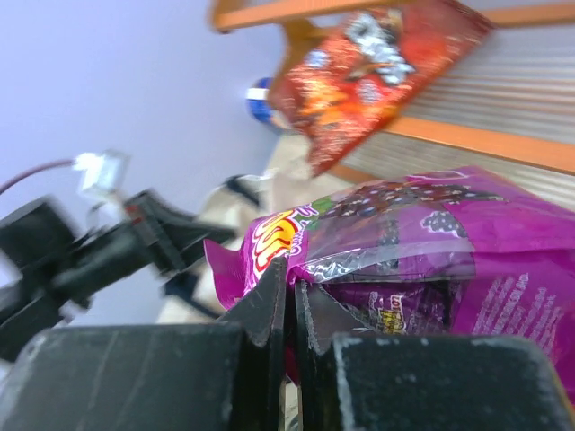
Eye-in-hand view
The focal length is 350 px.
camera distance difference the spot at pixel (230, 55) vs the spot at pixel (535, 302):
24.3 inches.
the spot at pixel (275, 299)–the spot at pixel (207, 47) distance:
28.7 inches.
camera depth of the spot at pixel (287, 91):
18.3 inches.
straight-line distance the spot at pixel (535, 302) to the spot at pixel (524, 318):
0.3 inches.
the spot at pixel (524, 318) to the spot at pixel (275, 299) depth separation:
0.9 inches.
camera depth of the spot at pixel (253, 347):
1.7 inches.
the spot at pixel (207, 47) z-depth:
27.6 inches.
